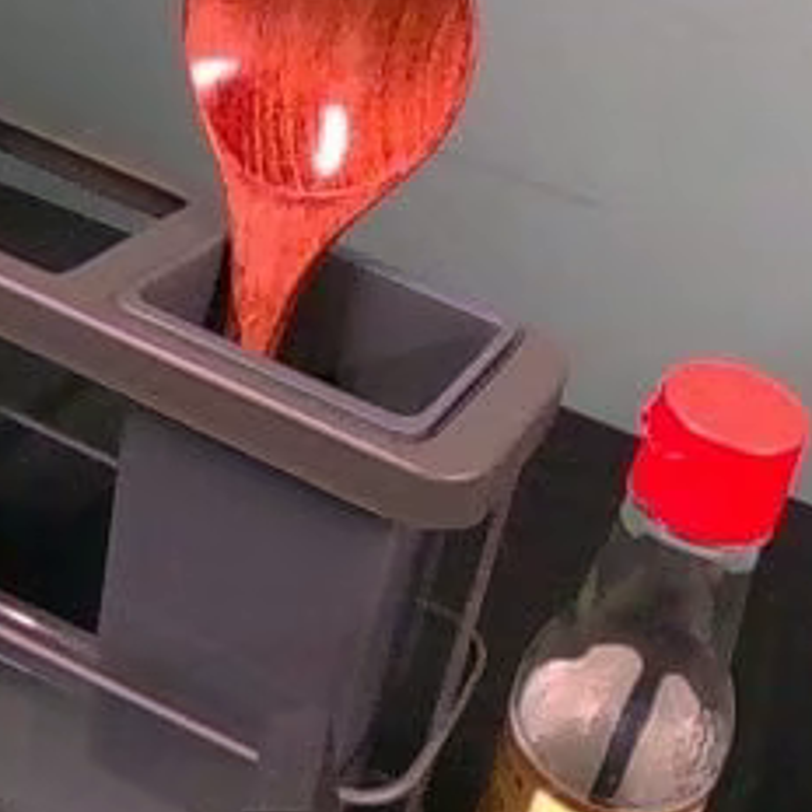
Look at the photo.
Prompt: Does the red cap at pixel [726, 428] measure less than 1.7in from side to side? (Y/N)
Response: Y

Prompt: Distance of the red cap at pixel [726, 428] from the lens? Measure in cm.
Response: approx. 25.8cm

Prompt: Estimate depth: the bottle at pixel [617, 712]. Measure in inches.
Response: approx. 11.0in

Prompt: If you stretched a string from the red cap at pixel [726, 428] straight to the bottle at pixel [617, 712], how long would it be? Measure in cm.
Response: approx. 6.7cm

